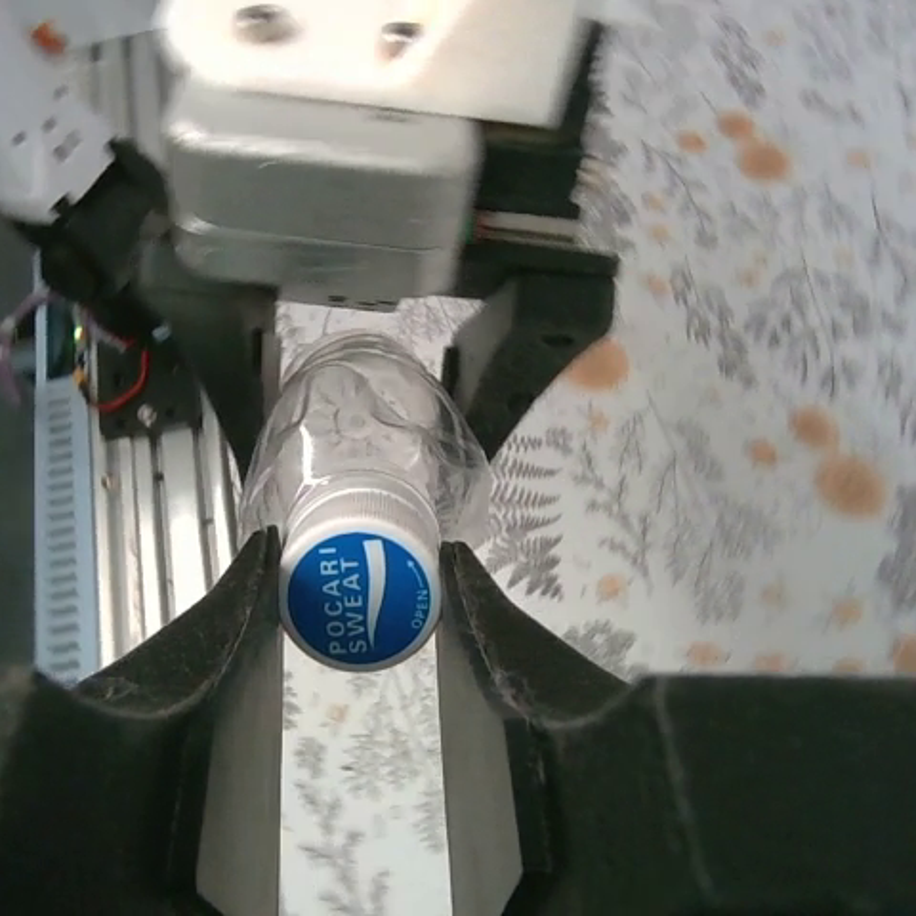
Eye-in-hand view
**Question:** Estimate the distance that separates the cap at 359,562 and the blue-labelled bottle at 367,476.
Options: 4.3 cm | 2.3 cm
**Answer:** 2.3 cm

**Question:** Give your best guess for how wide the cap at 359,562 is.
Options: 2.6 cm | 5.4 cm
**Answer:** 2.6 cm

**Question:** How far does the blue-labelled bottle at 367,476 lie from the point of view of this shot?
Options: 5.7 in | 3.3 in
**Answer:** 5.7 in

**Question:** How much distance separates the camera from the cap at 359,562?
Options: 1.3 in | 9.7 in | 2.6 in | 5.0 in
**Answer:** 5.0 in

